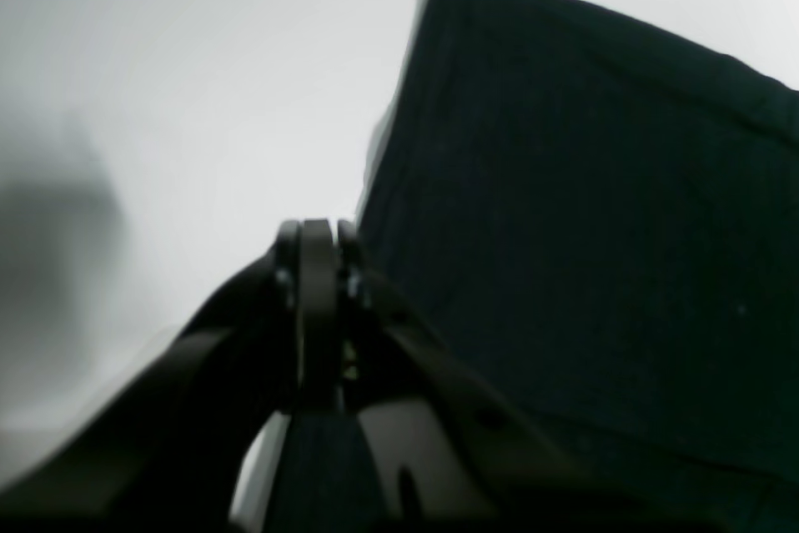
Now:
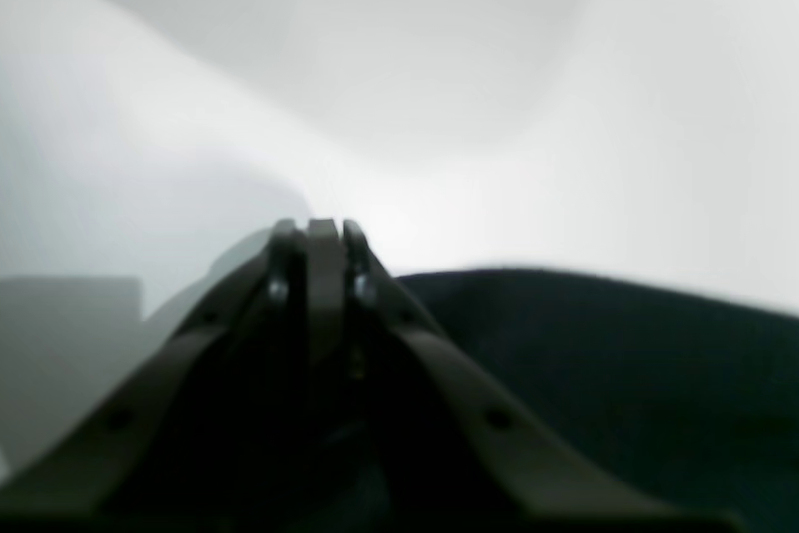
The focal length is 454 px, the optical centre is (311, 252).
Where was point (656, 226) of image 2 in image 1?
[669, 3]
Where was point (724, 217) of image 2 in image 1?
[704, 6]
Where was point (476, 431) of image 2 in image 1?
on the gripper
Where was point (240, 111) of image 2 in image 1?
out of view
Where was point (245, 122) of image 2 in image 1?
out of view
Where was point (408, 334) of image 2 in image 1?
on the gripper
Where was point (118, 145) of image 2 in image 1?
out of view
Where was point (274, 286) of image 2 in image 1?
on the gripper
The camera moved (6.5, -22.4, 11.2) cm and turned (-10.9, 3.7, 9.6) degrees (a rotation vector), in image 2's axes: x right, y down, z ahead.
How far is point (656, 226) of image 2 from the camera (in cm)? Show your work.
Match in image 1: (669, 3)
Lens distortion: small
With the camera's turn undone = (669, 3) rotated by (10.9, -3.7, -9.6) degrees = (614, -171)
Disparity in y = -171 - 226 = -397 px
Pixels from centre = -171 - 252 = -423 px
Depth = (focal length × move down - pixels from centre × move ahead) / disparity = (454 × (-22.4) - (-423) × 11.2) / (-397) = (-10169.6 - (-4737.6)) / (-397) = -5432 / (-397) = 13.7 cm
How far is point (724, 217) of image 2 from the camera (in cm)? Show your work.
Match in image 1: (704, 6)
Lens distortion: small
With the camera's turn undone = (704, 6) rotated by (10.9, -3.7, -9.6) degrees = (651, -172)
Disparity in y = -172 - 217 = -389 px
Pixels from centre = -172 - 252 = -424 px
Depth = (focal length × move down - pixels from centre × move ahead) / disparity = (454 × (-22.4) - (-424) × 11.2) / (-389) = (-10169.6 - (-4748.8)) / (-389) = -5420.8 / (-389) = 13.9 cm
